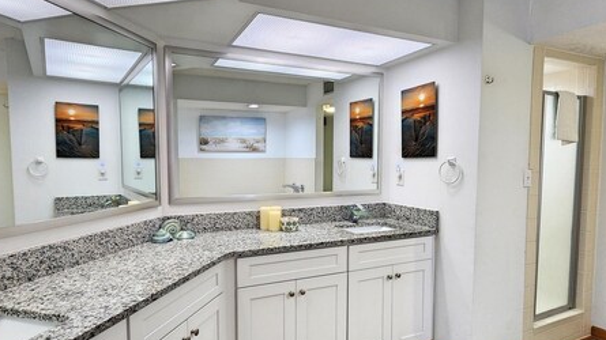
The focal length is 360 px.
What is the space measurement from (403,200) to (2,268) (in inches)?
91.9

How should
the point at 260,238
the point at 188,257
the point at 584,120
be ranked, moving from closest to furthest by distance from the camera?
the point at 188,257
the point at 260,238
the point at 584,120

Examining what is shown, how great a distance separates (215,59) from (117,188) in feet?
3.25

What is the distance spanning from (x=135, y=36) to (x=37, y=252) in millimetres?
1183

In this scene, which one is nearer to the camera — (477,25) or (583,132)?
(477,25)

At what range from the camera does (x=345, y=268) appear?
2127mm

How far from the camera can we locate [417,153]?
2.57 m

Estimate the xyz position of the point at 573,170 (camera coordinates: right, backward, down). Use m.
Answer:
(2.06, -2.69, 0.01)

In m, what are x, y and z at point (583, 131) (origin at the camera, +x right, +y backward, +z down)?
(2.11, -2.68, -0.29)

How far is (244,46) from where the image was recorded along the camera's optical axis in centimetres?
234

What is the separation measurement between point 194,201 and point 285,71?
1.10 metres

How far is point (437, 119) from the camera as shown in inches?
96.1

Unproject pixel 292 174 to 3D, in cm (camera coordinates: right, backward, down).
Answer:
(-8, -258, 4)

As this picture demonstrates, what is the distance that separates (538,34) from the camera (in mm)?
2285

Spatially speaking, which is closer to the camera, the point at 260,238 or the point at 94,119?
the point at 94,119

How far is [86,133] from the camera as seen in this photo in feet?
5.61

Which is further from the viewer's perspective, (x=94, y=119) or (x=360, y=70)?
(x=360, y=70)

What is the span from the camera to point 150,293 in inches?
49.3

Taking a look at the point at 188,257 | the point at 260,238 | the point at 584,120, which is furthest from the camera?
the point at 584,120

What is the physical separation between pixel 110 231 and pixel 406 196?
1.96 metres

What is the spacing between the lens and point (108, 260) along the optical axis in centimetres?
166

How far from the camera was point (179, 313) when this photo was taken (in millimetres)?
1455

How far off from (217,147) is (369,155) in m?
1.21
